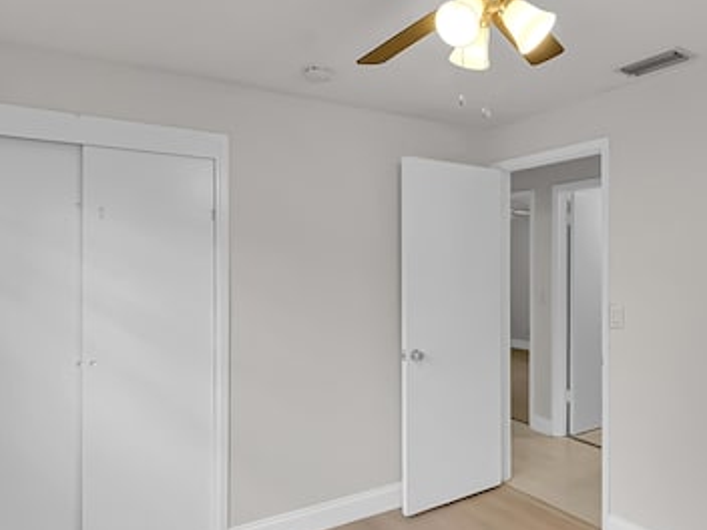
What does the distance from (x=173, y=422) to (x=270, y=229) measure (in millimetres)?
1039

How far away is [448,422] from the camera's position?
3141 millimetres

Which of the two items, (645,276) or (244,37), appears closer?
(244,37)

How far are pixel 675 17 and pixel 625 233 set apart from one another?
1094mm

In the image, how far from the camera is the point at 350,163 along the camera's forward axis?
2.95 metres

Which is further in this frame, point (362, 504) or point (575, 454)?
point (575, 454)

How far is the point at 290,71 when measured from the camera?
244cm

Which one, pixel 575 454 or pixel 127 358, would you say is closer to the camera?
pixel 127 358

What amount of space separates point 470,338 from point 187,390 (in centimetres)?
171

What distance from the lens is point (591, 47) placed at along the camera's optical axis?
86.2 inches

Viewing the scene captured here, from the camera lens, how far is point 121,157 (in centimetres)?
232

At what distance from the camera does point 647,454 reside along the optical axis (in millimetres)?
2567

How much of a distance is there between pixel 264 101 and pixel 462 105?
44.7 inches

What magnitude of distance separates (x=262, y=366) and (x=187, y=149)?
44.5 inches

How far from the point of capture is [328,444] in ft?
9.42

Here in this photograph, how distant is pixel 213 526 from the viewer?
252cm

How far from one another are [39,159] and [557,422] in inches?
163

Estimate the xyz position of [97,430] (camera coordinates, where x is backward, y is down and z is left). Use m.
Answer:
(-2.27, 0.72, 1.12)

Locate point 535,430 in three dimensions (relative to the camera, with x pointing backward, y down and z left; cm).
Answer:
(-455, 145, -159)

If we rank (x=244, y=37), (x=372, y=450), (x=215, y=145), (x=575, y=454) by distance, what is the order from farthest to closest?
(x=575, y=454) > (x=372, y=450) > (x=215, y=145) > (x=244, y=37)

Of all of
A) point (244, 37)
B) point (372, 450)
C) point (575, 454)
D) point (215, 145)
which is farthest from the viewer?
point (575, 454)

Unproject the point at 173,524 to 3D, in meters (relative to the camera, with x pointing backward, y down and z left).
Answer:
(-2.43, 1.22, 0.84)

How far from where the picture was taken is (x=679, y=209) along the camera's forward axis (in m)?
2.45
